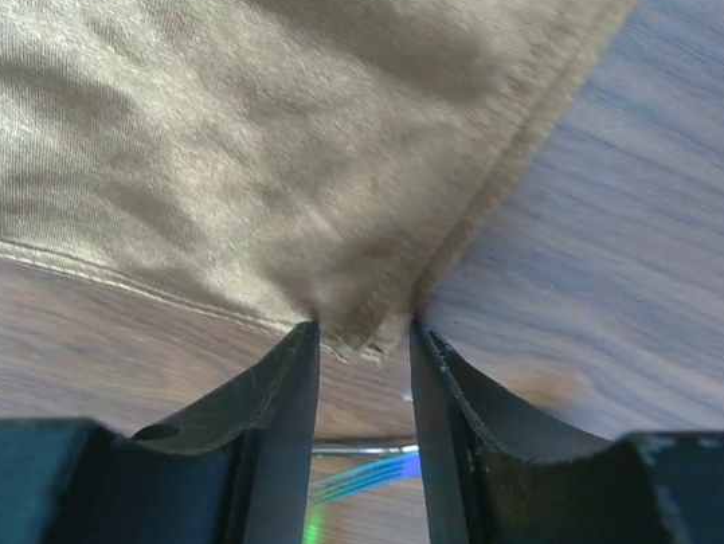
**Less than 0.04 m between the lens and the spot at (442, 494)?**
No

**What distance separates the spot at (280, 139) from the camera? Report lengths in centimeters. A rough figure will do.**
About 11 cm

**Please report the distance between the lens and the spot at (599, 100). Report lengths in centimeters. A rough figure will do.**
About 10 cm

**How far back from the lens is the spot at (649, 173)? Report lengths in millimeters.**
About 109 mm

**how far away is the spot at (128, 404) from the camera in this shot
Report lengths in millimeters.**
About 203 mm

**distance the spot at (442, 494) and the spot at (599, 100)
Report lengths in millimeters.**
About 76 mm

